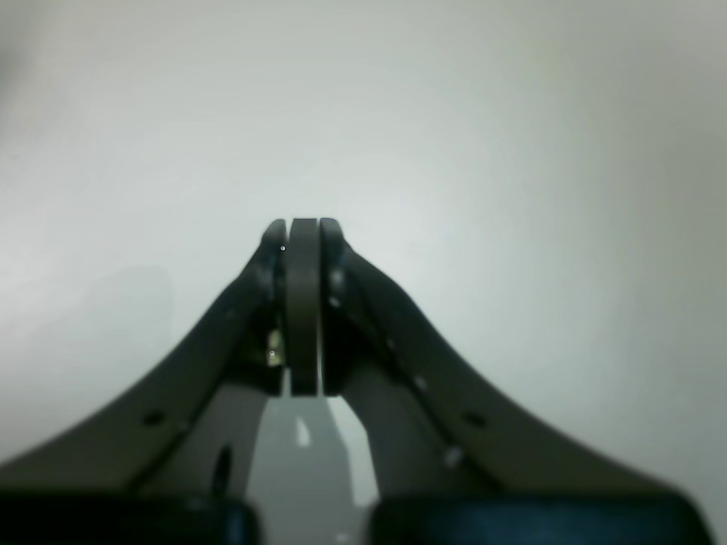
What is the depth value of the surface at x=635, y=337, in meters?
~0.226 m

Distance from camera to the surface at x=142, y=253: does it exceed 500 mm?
no

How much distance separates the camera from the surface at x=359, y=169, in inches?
~8.9 in

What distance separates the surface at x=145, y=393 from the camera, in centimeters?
~6.0 cm

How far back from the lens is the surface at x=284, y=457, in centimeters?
~20.4 cm

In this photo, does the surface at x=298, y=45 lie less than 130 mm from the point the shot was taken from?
no

